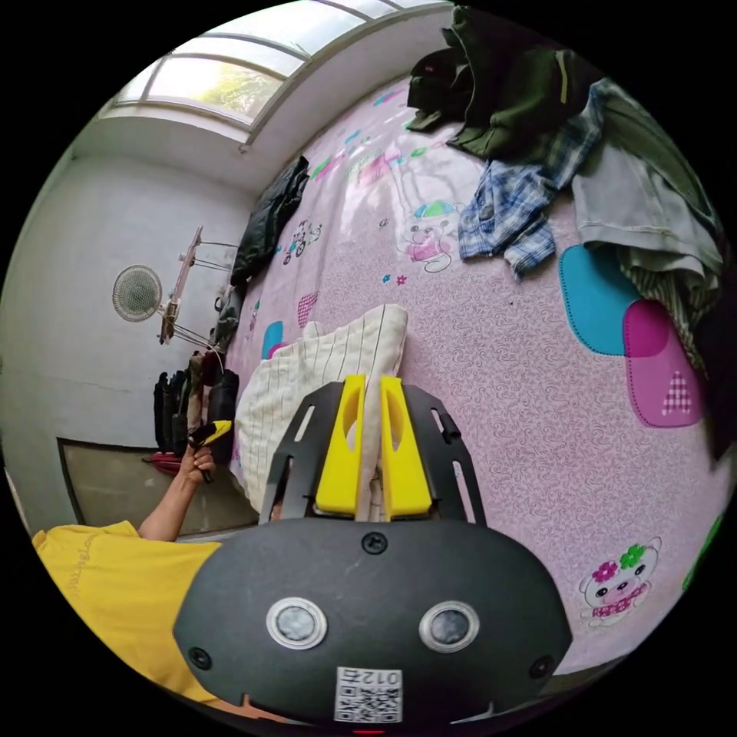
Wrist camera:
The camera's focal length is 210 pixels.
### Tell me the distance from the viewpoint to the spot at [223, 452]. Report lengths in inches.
Roughly 28.5 in from the viewpoint.

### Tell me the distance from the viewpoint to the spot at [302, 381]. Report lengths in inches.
Roughly 13.4 in from the viewpoint.

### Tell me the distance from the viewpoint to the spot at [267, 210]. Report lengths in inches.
Roughly 27.2 in from the viewpoint.

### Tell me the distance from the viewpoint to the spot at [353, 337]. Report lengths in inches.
Roughly 10.8 in from the viewpoint.

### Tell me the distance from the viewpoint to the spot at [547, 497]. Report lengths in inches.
Roughly 5.8 in from the viewpoint.

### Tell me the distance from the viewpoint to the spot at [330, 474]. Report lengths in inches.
Roughly 2.6 in from the viewpoint.

